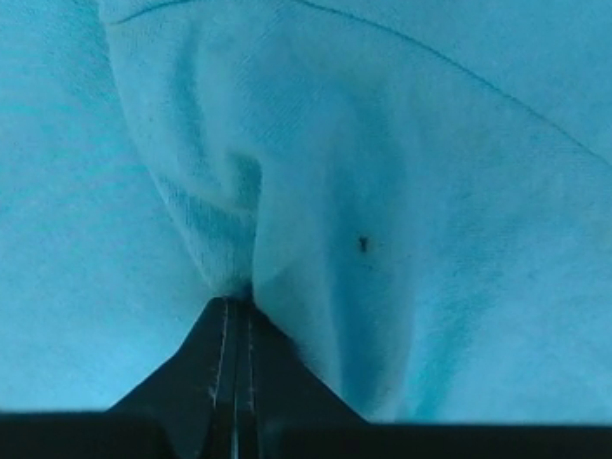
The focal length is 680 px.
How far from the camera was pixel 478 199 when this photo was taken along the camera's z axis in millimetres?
134

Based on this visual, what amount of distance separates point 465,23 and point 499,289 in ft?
0.188

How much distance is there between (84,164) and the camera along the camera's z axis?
13.2cm

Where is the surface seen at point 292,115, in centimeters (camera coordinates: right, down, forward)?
(-0.2, -2.0, 11.8)

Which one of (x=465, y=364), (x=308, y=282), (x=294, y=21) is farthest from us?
(x=465, y=364)

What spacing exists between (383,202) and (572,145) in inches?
1.41

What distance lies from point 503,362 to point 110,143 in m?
0.098

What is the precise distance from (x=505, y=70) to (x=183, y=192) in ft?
0.205

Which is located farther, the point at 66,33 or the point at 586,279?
the point at 586,279

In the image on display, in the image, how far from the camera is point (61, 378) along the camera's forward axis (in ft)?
0.533

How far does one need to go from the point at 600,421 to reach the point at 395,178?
3.32 inches

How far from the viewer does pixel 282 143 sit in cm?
12.0

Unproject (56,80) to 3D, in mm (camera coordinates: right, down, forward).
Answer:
(-46, -27, 122)

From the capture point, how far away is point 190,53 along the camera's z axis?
11.4 cm

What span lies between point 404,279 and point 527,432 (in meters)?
0.106

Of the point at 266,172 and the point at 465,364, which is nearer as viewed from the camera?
the point at 266,172

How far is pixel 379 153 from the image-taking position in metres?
0.126

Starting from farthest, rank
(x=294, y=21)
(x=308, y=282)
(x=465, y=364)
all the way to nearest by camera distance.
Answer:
1. (x=465, y=364)
2. (x=308, y=282)
3. (x=294, y=21)

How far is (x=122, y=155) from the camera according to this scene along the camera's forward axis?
0.131m

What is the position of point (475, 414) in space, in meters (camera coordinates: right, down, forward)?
(0.040, 0.044, 0.164)

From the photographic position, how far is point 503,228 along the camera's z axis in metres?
0.138

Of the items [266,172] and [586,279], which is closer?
[266,172]

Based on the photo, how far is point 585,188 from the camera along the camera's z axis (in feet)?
0.437
